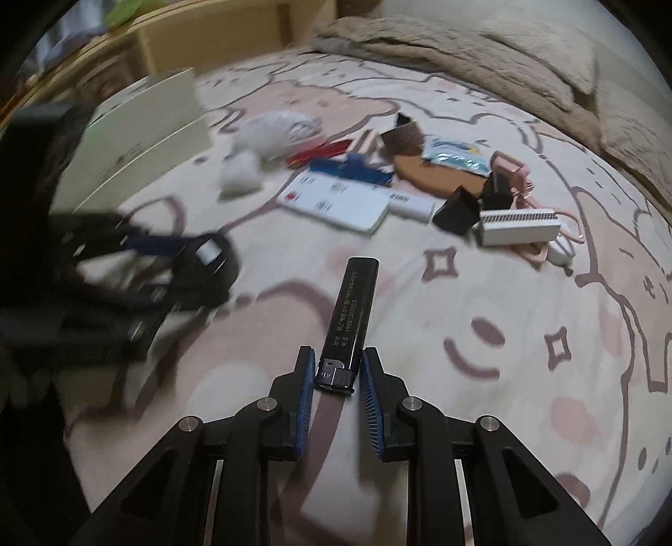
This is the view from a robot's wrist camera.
Edge to edge, the long black lighter spans 0.7 inches.
The distance from the camera to the long black lighter comes out to 5.3 inches.
